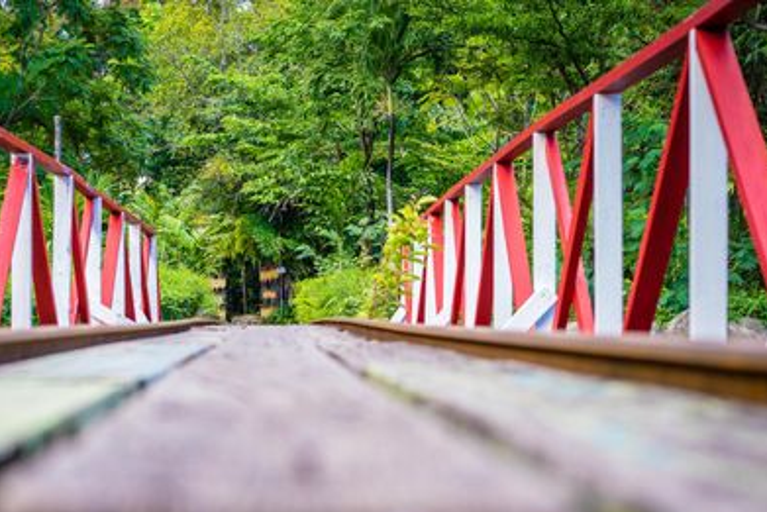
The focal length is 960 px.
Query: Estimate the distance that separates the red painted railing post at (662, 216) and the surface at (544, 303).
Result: About 1.02m apart.
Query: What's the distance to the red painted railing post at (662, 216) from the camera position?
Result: 3.57m, roughly.
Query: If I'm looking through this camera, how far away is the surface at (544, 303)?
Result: It's roughly 4.54m from the lens.
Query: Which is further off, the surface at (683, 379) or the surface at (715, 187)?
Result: The surface at (715, 187).
